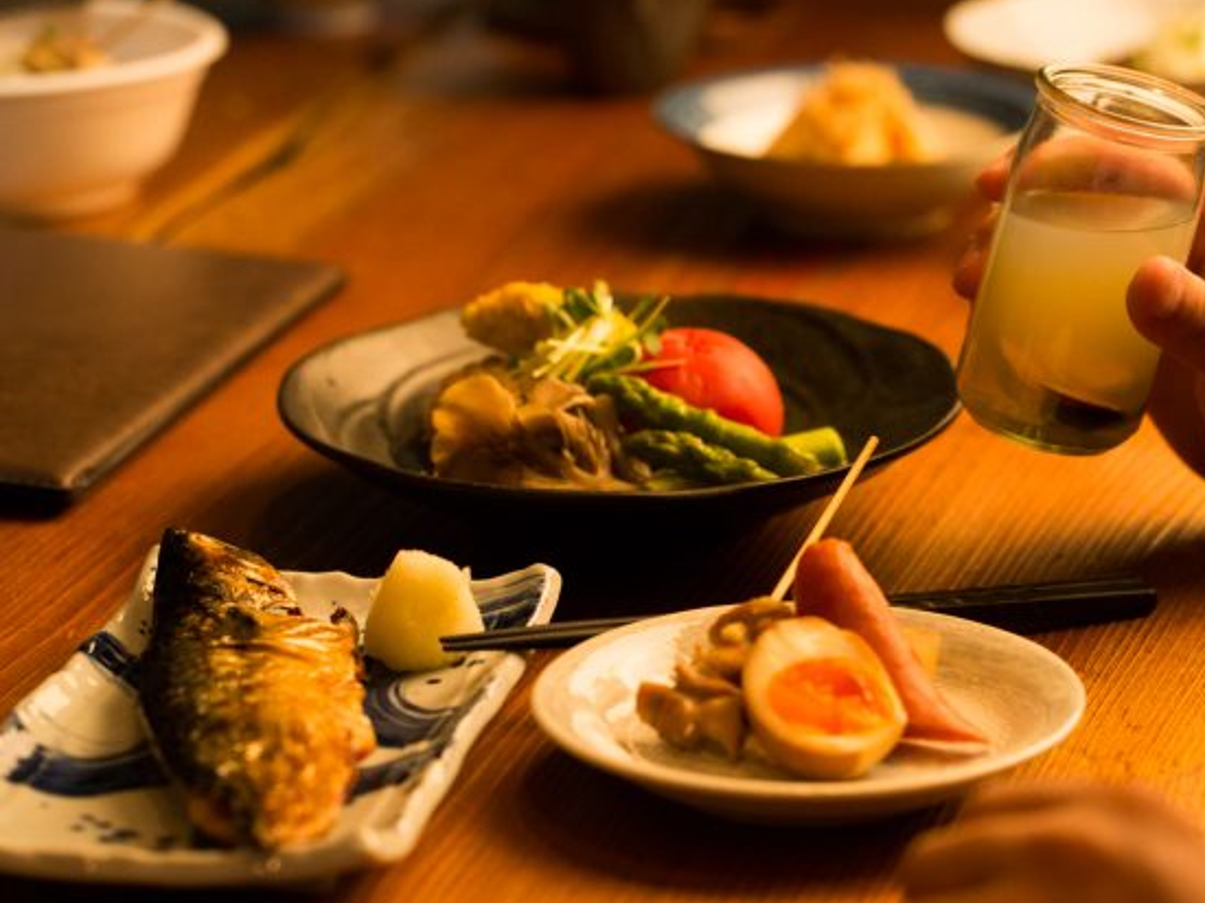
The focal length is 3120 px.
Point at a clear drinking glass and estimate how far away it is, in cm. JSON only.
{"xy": [1081, 255], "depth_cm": 88.9}
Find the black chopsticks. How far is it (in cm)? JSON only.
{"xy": [960, 603], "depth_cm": 86.1}
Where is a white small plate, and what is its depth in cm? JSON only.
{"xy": [770, 794], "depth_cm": 74.9}
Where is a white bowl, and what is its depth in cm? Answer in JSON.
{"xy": [1146, 5], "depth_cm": 159.3}
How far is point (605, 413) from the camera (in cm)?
91.4
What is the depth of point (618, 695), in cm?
80.5
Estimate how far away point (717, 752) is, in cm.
77.9
